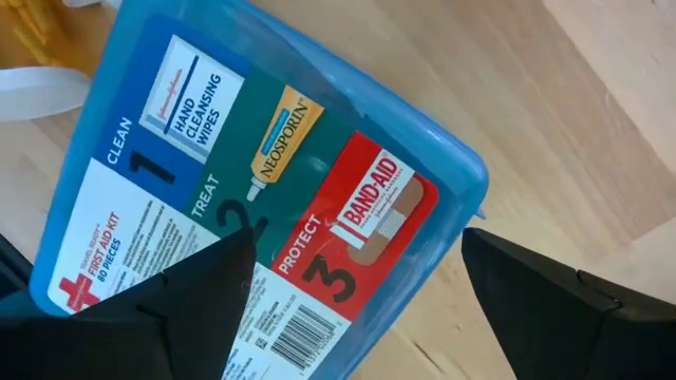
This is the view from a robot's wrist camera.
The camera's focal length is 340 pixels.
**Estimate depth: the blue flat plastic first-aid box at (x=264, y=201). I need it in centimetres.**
11.8 centimetres

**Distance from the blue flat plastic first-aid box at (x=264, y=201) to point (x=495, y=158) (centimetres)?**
9.7 centimetres

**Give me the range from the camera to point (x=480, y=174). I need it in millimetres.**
109 millimetres

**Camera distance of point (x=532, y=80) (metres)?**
0.134 metres

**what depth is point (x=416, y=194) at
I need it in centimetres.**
11.0 centimetres

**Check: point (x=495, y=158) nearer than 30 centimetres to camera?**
yes

